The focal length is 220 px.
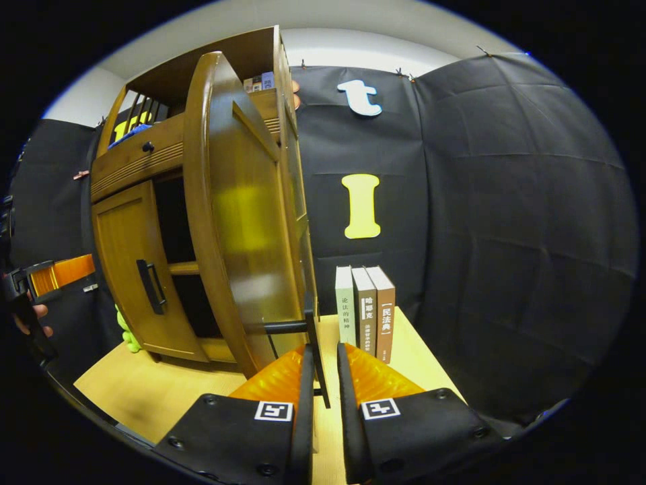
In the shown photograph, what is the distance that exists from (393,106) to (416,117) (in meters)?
0.14

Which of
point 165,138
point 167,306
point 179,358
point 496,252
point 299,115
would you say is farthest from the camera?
point 299,115

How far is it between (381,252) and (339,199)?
1.125 feet

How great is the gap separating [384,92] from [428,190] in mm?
635

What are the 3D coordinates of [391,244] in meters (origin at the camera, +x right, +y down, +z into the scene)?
(0.323, 0.008, 0.980)

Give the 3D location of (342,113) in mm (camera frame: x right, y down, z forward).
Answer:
(95, -680, 832)

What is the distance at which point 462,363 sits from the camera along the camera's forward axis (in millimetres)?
742

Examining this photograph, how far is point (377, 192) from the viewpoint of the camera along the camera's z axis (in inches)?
36.19

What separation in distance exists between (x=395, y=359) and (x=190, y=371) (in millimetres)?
628

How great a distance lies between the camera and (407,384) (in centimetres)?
7.6

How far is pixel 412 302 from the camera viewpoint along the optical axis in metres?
1.08

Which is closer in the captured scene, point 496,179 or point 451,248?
point 496,179

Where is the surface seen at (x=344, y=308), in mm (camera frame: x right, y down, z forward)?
(51, 176, 487)

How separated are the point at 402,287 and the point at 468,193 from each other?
24.58 inches

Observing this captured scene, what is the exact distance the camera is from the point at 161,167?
31.7cm

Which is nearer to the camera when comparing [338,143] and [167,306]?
[167,306]

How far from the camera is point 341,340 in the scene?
20.24 inches

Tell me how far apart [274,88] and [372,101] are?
2.553 feet

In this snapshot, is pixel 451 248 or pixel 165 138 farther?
pixel 451 248

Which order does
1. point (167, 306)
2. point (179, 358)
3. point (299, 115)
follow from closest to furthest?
point (167, 306) < point (179, 358) < point (299, 115)

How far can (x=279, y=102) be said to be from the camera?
0.31 m

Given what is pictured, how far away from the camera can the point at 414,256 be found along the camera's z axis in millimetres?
1016

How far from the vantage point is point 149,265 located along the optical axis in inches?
13.58
